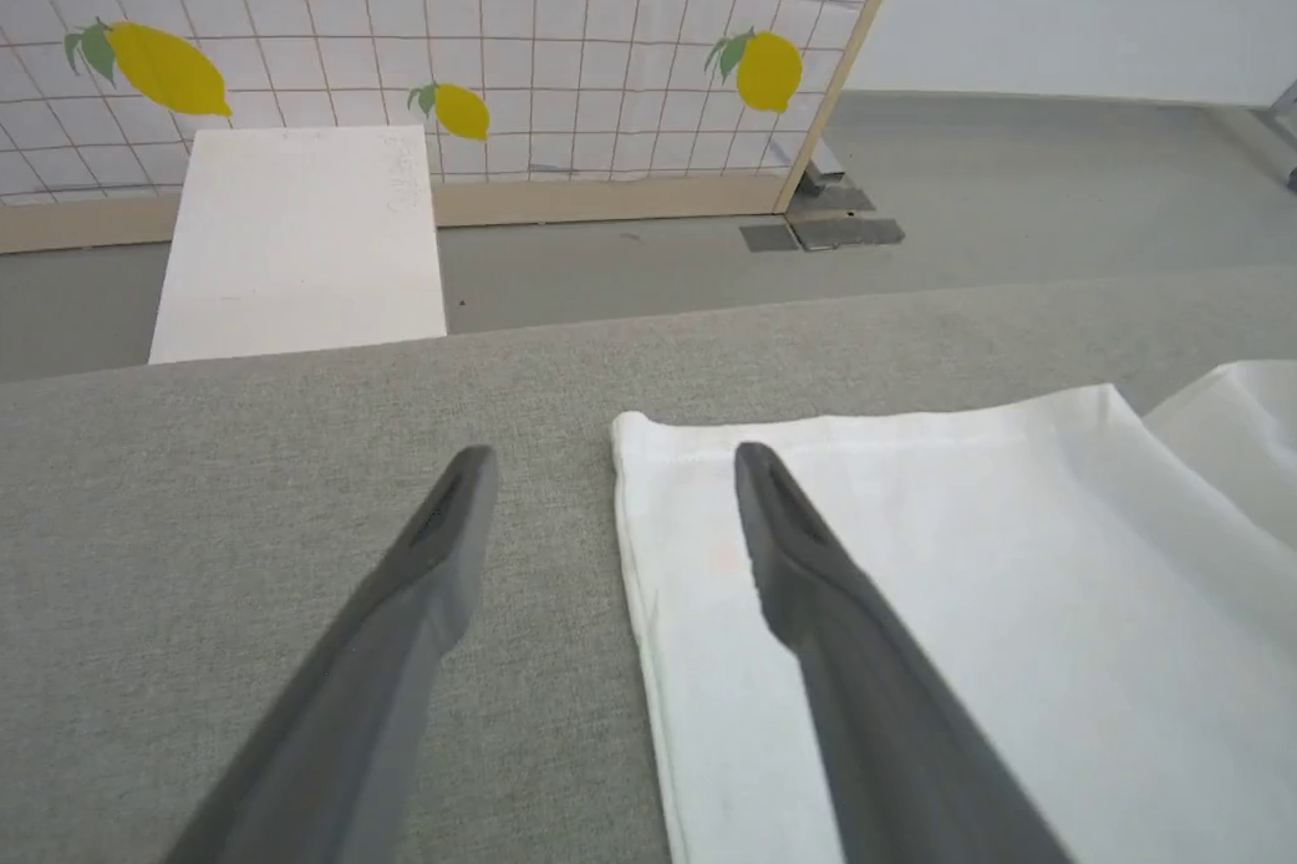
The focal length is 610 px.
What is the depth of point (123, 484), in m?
0.190
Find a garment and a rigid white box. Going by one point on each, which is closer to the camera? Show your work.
Garment: at (986, 618), depth ≈ 18.9 cm
Rigid white box: at (303, 243), depth ≈ 52.7 cm
Comparison: 18.9 < 52.7
Closer to the camera: garment
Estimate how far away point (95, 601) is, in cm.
17.0
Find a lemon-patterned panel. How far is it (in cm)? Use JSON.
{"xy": [552, 69], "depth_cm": 60.7}
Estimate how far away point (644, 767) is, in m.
0.160
